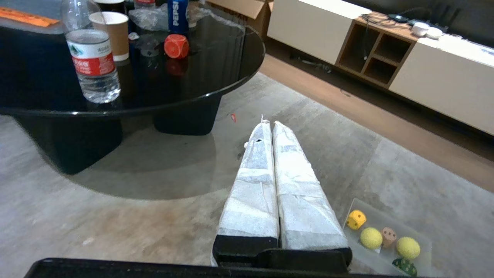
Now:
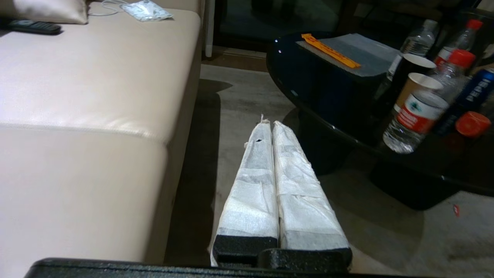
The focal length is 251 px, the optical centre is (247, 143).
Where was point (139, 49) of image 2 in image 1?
out of view
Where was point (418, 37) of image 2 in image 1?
out of view
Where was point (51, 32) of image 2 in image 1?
out of view
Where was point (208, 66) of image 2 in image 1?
hidden
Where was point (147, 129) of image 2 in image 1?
out of view
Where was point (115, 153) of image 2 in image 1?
out of view
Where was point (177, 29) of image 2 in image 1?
out of view
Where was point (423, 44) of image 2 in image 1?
out of view
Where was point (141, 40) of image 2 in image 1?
out of view
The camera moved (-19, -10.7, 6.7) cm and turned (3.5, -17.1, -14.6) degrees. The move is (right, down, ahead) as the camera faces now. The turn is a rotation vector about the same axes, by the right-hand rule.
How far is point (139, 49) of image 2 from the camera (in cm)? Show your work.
Match in image 1: out of view, so can't triangulate
Estimated depth ≈ 70.3 cm
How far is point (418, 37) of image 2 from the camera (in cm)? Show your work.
Match in image 1: out of view, so can't triangulate
Estimated depth ≈ 74.4 cm
